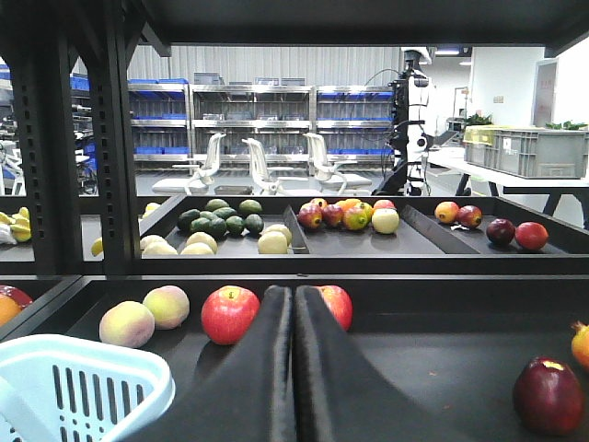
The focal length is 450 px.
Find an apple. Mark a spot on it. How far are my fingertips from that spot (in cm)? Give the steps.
Where the fingertips would meet: pixel (291, 320), depth ≈ 12.0 cm
Apple: pixel (230, 308), depth ≈ 71.8 cm
Ahead = object depth − fingertip depth = 71.8 − 12.0 = 59.8 cm
Right of the fingertips ≈ -9.6 cm
Down from the fingertips ≈ 13.0 cm
Total distance = √(ahead² + right² + down²) = √(59.8² + (-9.6)² + 13.0²) = 61.9 cm
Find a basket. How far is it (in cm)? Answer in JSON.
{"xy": [68, 389], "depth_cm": 41.6}
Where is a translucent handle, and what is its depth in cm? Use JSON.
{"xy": [19, 414], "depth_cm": 41.9}
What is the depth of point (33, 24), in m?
0.801
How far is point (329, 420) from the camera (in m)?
0.063
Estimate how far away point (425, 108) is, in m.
2.290
